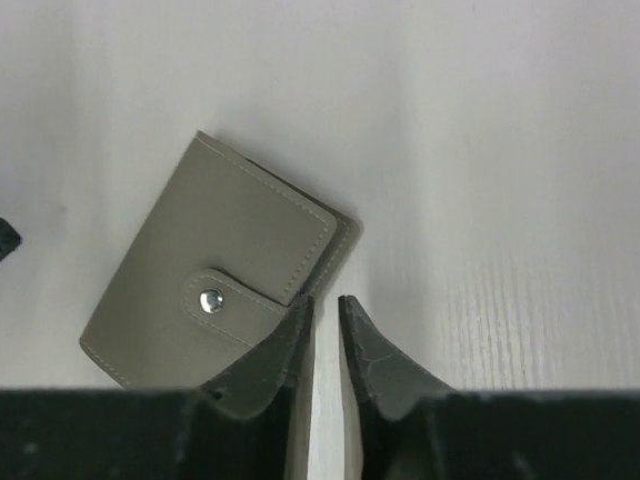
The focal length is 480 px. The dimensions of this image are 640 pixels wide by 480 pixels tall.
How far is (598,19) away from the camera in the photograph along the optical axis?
183 mm

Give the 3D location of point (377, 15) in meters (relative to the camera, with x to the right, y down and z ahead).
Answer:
(0.024, -0.094, 0.201)

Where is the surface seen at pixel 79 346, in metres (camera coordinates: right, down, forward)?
(-0.110, 0.049, 0.220)

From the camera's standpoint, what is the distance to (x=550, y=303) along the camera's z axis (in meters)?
0.180

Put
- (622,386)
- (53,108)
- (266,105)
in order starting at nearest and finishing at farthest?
(622,386) < (266,105) < (53,108)

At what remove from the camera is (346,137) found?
0.200 m

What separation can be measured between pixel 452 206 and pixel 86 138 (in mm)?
168

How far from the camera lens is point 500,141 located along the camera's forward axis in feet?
0.616

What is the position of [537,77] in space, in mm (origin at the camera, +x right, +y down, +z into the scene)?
(85, -64, 186)

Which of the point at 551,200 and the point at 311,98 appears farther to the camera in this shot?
the point at 311,98

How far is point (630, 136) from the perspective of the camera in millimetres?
178

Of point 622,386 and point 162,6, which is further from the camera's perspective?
point 162,6

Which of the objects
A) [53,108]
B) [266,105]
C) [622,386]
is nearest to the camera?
[622,386]

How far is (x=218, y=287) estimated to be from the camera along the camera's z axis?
0.605 feet

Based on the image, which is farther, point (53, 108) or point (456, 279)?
point (53, 108)

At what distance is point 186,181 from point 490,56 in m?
0.133

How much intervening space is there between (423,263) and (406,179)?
1.37 inches

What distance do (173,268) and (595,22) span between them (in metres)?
0.191

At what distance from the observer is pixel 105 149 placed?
22.2cm

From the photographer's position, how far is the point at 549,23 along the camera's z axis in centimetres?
18.7

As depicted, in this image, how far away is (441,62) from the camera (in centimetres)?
19.4

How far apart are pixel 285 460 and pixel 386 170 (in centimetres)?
13.9

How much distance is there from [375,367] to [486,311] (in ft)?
0.367
